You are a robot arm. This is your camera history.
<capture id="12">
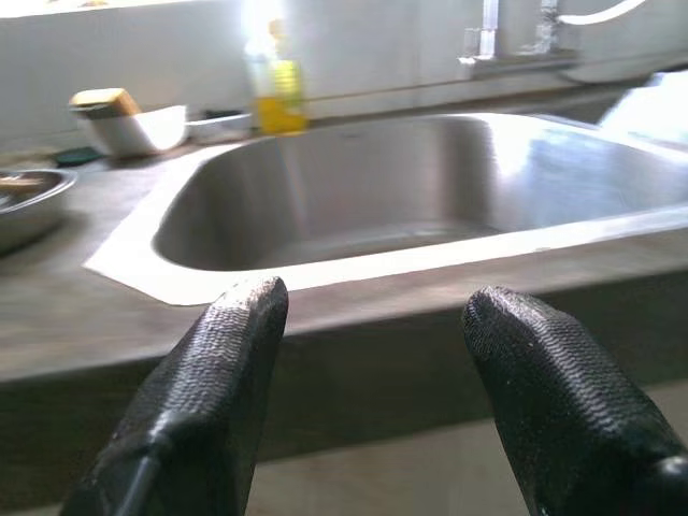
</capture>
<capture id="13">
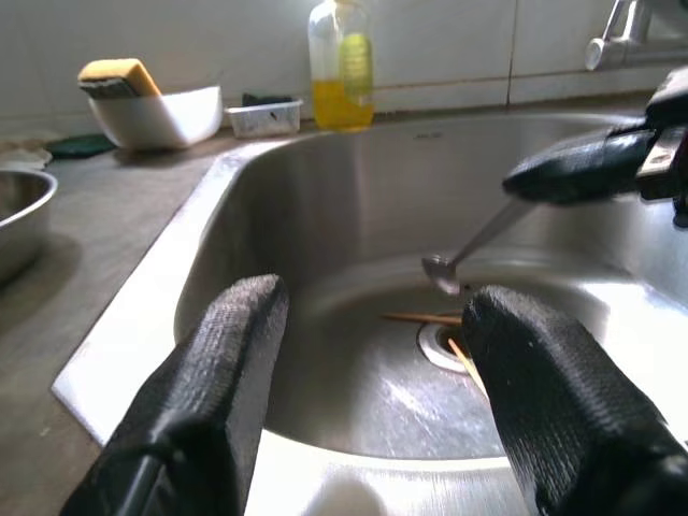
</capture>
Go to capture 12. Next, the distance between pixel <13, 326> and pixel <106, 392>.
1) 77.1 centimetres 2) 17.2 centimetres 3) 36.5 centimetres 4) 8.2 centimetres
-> 4
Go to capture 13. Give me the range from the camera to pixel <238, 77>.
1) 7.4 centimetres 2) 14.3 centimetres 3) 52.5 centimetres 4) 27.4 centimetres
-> 3
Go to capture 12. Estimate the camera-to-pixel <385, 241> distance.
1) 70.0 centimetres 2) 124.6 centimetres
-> 1
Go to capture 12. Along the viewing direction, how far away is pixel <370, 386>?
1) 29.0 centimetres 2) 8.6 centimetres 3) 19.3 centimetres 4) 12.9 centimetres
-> 3
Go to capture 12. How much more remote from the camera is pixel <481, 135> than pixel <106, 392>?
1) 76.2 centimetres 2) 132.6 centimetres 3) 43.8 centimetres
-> 3
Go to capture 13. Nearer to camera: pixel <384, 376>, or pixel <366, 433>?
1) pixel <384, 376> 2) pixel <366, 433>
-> 2
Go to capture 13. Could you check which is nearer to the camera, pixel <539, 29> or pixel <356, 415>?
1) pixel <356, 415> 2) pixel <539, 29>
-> 1
